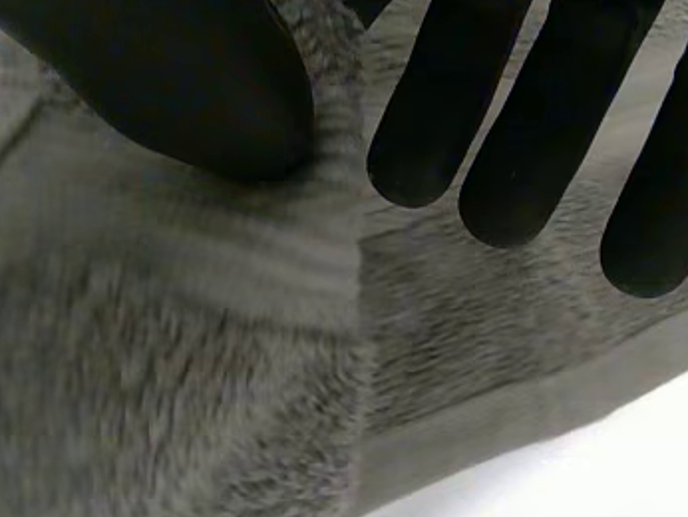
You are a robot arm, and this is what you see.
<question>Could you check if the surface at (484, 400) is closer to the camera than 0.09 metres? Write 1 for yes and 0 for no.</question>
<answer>0</answer>
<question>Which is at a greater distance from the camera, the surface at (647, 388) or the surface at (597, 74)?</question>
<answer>the surface at (647, 388)</answer>
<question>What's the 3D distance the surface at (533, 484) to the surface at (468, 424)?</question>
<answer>~0.030 metres</answer>
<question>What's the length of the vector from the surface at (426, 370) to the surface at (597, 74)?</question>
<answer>~0.103 metres</answer>
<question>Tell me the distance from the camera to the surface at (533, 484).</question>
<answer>~0.218 metres</answer>
